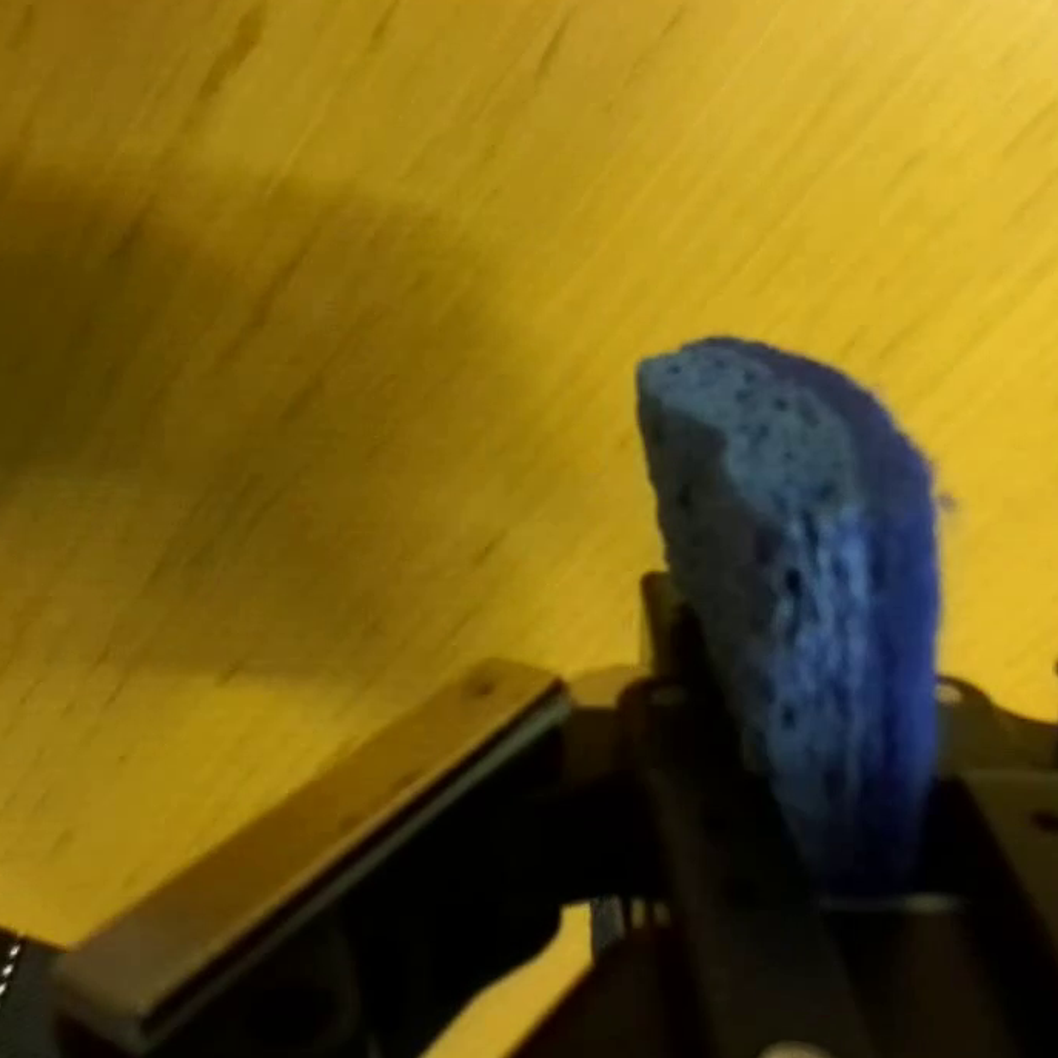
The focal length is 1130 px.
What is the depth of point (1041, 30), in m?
0.198
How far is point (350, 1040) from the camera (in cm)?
8.3
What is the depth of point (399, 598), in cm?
25.7
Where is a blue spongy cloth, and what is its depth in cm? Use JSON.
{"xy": [824, 644], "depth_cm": 10.2}
